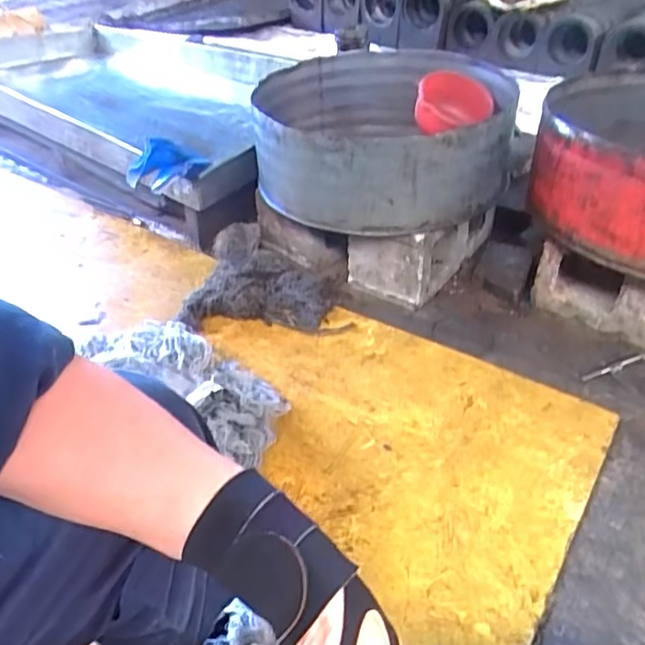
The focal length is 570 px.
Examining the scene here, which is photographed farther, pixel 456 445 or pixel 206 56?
pixel 206 56

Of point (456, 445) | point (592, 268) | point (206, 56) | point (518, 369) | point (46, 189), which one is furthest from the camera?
point (206, 56)

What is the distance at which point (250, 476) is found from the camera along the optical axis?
320mm

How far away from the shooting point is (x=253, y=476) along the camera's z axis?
320 mm

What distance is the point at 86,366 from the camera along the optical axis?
0.338m

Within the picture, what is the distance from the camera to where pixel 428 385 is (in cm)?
101.8

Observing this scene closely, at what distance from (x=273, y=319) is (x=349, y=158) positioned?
37.4 centimetres

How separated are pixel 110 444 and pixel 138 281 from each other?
3.556ft

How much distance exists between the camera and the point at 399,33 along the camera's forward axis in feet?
8.675

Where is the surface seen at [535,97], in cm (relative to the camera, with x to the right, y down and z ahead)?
(71.8, -76.1, 194.6)

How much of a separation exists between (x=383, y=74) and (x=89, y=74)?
5.020 feet

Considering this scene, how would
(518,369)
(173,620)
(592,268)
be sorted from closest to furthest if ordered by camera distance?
(173,620), (518,369), (592,268)

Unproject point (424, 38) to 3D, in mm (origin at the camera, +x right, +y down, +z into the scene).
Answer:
(441, -1222, 2482)

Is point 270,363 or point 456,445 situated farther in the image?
point 270,363

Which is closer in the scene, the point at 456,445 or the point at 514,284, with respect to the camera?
the point at 456,445

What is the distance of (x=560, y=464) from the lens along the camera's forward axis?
2.916ft

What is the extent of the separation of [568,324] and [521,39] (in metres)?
1.517

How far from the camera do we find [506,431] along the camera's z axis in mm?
948

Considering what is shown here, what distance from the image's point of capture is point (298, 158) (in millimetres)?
1071

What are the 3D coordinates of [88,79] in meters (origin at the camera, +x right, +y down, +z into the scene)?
(-0.952, -0.989, 2.338)

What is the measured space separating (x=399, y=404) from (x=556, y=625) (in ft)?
1.337

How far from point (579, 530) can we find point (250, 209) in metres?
0.974

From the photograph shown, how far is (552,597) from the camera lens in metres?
0.745
